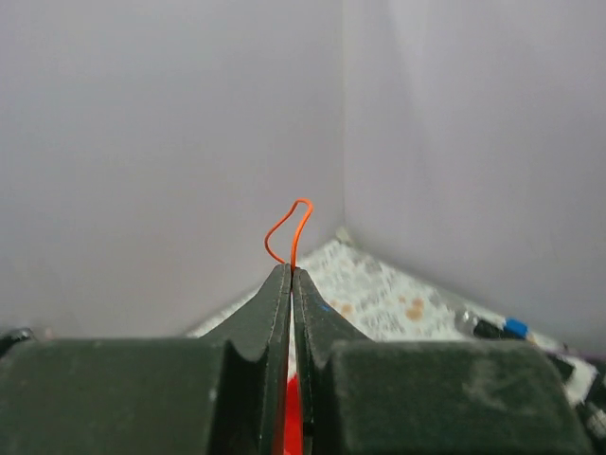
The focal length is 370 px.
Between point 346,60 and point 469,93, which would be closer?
point 469,93

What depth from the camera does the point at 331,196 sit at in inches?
44.34

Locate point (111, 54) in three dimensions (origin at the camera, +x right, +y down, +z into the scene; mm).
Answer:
(-290, -278, 579)

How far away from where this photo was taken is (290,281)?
0.124m

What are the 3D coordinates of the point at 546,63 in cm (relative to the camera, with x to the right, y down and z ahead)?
(41.6, -27.8, 60.8)

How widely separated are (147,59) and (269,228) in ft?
1.631

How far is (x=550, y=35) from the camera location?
58.7 cm

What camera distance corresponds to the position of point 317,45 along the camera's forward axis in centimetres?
85.5

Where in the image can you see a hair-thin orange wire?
[295,220]

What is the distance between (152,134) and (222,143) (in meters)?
0.153

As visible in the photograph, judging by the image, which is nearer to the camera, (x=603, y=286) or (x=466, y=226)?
(x=603, y=286)

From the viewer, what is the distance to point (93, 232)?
2.194 feet

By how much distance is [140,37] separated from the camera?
59.7cm

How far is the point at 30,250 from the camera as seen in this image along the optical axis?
609 millimetres

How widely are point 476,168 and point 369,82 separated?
0.327 m

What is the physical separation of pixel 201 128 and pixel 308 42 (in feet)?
1.061

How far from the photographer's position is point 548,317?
809mm
